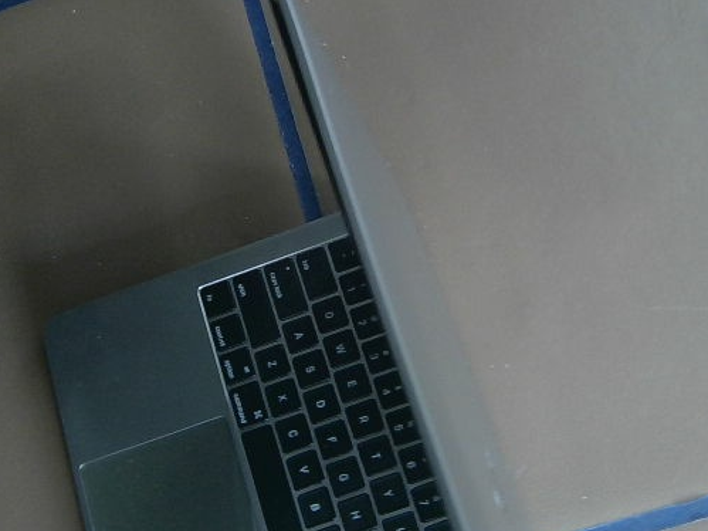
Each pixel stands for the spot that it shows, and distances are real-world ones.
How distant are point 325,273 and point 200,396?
3.75 inches

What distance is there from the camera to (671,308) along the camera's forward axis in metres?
0.34

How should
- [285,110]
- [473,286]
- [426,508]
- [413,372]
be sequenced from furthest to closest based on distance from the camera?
[285,110], [473,286], [426,508], [413,372]

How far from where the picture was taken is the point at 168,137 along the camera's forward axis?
0.40 metres

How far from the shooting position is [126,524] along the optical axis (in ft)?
1.15

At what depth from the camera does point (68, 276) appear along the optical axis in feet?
1.27

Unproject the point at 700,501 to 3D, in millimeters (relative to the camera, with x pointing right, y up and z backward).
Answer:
(168, -115, -317)

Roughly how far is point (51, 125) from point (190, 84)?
3.60 inches

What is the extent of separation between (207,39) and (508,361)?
262 mm

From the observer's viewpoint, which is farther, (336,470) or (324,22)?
(324,22)

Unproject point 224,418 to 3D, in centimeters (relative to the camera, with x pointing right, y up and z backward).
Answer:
(-6.9, -8.2, -35.4)

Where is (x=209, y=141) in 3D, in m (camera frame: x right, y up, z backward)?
(-0.086, 0.074, -0.393)

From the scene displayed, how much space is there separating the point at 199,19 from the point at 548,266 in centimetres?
25.8

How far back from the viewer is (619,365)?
1.099 ft

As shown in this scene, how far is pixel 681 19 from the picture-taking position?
0.37m

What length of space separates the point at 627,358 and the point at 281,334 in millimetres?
181

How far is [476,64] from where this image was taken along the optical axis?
1.244 ft

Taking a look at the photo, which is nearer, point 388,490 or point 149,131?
point 388,490

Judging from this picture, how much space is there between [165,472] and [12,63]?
0.28m

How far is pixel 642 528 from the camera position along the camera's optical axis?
0.32m

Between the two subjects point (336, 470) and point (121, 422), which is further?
point (121, 422)

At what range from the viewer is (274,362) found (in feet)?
1.16

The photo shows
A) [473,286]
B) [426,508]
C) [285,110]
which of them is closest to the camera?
[426,508]
